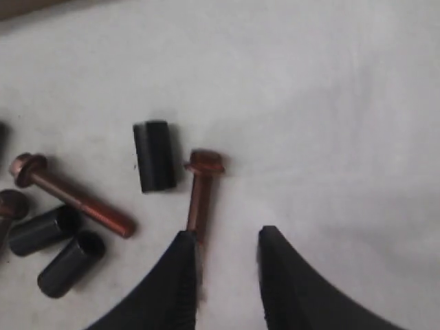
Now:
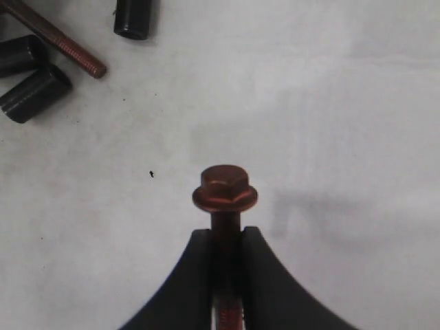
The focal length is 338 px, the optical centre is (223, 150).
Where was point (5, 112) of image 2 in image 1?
[42, 289]
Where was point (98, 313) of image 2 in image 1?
out of view
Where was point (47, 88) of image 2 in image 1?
[81, 256]
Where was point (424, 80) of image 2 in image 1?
out of view
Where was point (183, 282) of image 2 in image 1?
on the gripper
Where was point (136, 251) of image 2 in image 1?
out of view
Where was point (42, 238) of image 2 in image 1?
out of view
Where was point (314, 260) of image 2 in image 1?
out of view
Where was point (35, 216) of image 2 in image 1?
out of view
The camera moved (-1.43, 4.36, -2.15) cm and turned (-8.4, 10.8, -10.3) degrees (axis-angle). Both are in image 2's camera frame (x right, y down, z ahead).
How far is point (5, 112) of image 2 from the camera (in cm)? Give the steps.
Match in image 1: (42, 289)
Lens distortion: small
Without the rotation = (42, 289) rotated by (8.4, -10.8, 10.3) degrees = (-60, 206)
Parallax in y = 206 − 112 = 94 px
Pixels from centre = 206 − 150 = 56 px
Depth = (focal length × move down − pixels from centre × move ahead) / parallax = (338 × 4.36 − 56 × (-2.15)) / 94 = (1473.68 − (-120.4)) / 94 = 1594.08 / 94 = 17.0 cm
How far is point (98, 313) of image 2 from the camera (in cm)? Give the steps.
Match in image 1: out of view, so can't triangulate
Depth ≈ 18.9 cm
